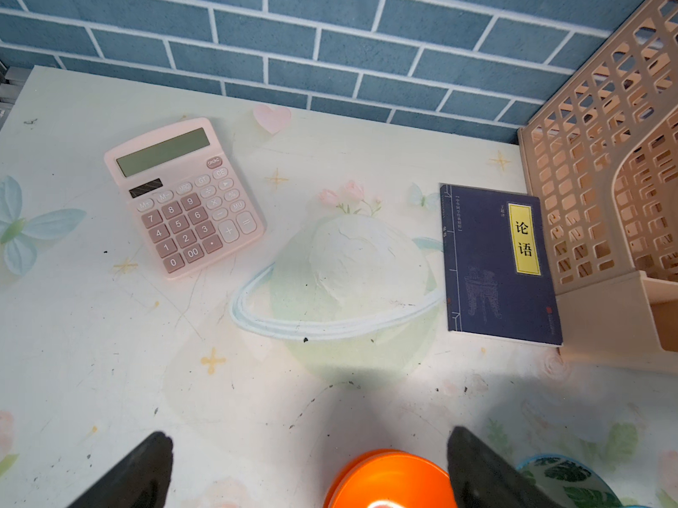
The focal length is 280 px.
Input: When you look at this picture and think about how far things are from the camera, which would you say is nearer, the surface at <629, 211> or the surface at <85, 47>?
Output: surface at <85, 47>
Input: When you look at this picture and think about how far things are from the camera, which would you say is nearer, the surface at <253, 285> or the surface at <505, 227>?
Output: surface at <253, 285>
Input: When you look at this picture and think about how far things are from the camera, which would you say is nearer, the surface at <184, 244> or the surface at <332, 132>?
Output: surface at <184, 244>
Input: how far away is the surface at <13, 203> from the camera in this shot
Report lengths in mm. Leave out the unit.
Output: 271
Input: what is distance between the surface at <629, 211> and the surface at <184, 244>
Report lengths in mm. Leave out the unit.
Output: 567
